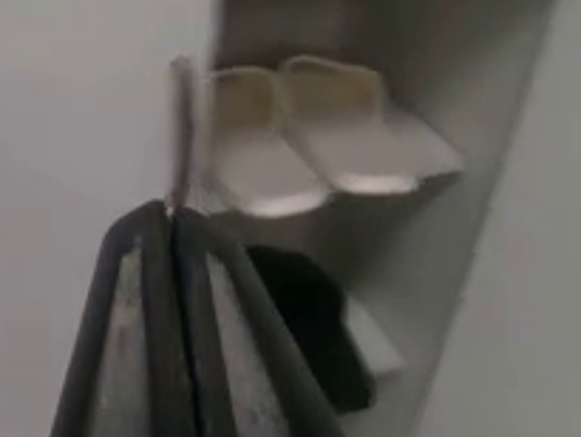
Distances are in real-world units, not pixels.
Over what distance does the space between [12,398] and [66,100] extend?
0.195m

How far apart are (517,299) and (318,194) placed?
15.6 centimetres

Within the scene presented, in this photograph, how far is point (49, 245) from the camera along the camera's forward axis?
472 millimetres

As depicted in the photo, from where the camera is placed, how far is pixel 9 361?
1.657 feet

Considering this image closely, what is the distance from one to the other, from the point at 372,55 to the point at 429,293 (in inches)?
7.57

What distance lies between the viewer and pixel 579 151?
23.15 inches

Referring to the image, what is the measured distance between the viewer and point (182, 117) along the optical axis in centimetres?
46.6

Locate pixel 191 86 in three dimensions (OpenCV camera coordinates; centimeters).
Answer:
(-4.9, -6.4, 45.7)

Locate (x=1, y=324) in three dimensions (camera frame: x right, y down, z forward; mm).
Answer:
(-157, 58, 488)

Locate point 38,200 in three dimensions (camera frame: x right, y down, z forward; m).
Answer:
(-0.126, -0.010, 0.454)

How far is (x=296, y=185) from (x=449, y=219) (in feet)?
0.494

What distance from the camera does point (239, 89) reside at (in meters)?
0.657

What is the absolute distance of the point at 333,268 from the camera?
0.885 metres

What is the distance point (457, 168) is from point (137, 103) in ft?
0.966

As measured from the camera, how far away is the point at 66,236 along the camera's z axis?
0.475 m

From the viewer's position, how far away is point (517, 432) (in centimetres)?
69.3

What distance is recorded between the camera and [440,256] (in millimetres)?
724
